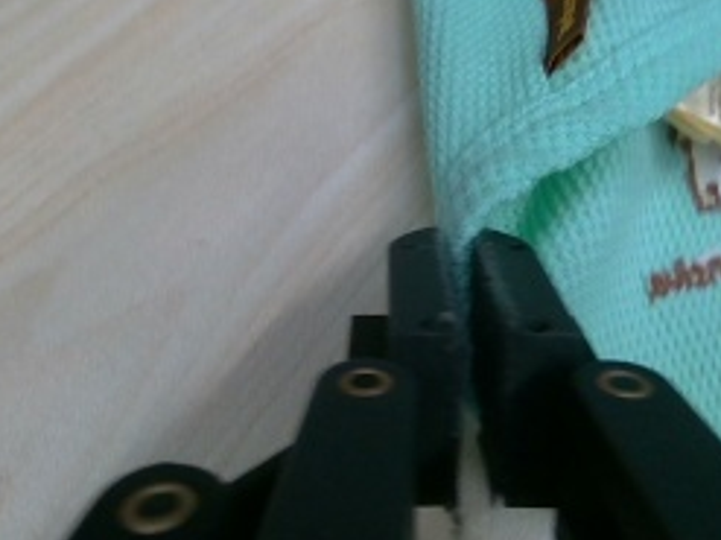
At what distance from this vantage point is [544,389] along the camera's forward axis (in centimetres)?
7.5

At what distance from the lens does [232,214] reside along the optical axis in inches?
5.14

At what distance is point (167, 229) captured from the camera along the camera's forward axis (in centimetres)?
12.9

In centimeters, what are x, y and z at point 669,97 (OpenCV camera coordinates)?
(5.5, -3.1, 10.9)

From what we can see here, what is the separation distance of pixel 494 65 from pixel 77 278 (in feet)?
0.30

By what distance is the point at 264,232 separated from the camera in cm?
13.0

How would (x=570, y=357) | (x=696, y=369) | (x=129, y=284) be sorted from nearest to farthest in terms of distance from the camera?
(x=570, y=357)
(x=696, y=369)
(x=129, y=284)

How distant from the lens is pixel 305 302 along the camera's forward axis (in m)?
0.12

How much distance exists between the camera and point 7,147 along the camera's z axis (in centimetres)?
13.4

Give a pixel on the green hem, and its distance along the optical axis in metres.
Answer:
[468, 185], 0.104 metres

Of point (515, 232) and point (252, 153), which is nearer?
point (515, 232)

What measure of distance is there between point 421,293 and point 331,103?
69 millimetres

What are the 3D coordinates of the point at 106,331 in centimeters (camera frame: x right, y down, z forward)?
(-4.8, 1.1, 12.3)

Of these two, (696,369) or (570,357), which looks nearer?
(570,357)

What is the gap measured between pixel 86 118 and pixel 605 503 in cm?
12.4

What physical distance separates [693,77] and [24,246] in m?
0.13

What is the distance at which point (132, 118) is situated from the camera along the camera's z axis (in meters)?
0.14

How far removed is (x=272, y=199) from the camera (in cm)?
13.2
